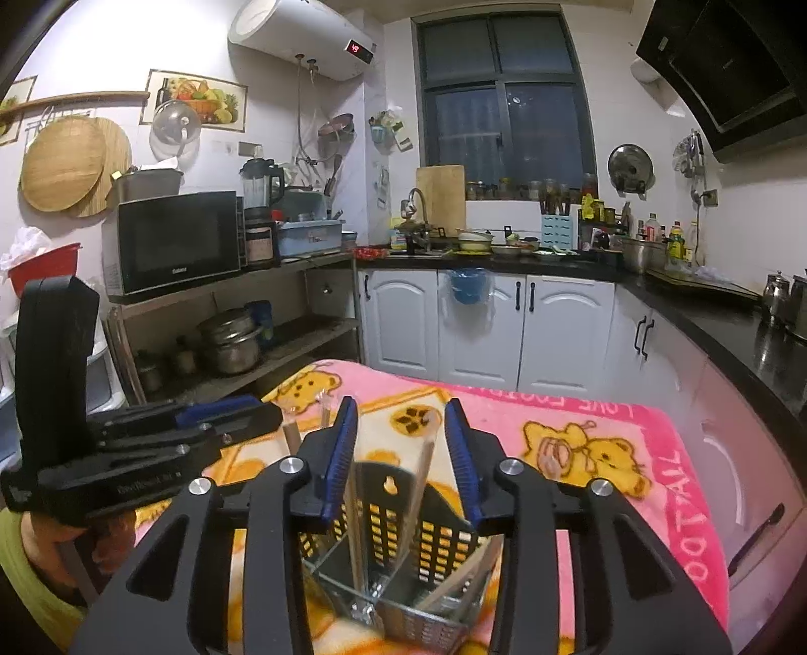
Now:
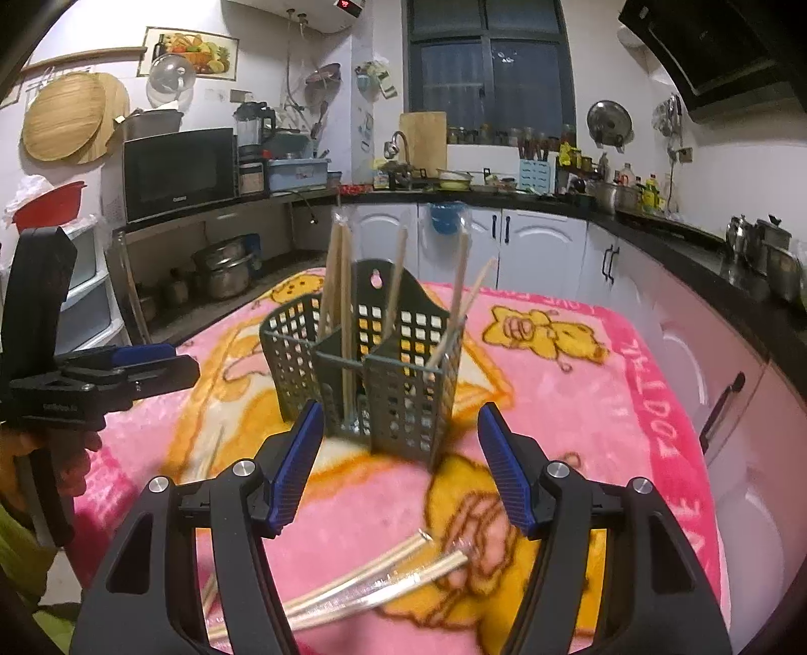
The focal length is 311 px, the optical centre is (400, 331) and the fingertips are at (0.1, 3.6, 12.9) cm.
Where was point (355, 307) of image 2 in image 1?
[365, 503]
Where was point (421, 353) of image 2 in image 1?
[443, 566]
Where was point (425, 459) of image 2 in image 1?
[444, 650]
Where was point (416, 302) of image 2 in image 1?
[439, 518]
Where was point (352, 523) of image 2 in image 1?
out of view
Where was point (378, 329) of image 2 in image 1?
[393, 537]
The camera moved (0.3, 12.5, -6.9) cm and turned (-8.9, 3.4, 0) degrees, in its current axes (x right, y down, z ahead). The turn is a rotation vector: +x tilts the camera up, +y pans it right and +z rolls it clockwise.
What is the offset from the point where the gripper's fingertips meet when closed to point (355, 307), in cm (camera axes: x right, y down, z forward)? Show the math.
In image 1: (365, 503)
Lens distortion: too large to triangulate
Depth by eye ≈ 29.6 cm
Right of the camera = (x − centre x) × depth ÷ focal length = (355 − 400) × 29.6 ÷ 311 = -4.3 cm
Down from the camera = (y − centre y) × depth ÷ focal length = (307 − 331) × 29.6 ÷ 311 = -2.3 cm
From the fingertips = (right, down, depth) − fingertips = (-4.3, -2.3, 29.6) − (0.1, 3.6, 12.9) = (-4.4, -5.9, 16.7) cm
If I closed now, would that point be between the fingertips? no
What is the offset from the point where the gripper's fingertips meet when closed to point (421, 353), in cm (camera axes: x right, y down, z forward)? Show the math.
In image 1: (443, 566)
Lens distortion: too large to triangulate
Depth by eye ≈ 29.5 cm
Right of the camera = (x − centre x) × depth ÷ focal length = (421 − 400) × 29.5 ÷ 311 = 2.0 cm
Down from the camera = (y − centre y) × depth ÷ focal length = (353 − 331) × 29.5 ÷ 311 = 2.1 cm
From the fingertips = (right, down, depth) − fingertips = (2.0, 2.1, 29.5) − (0.1, 3.6, 12.9) = (1.9, -1.5, 16.6) cm
If I closed now, would that point be between the fingertips? no
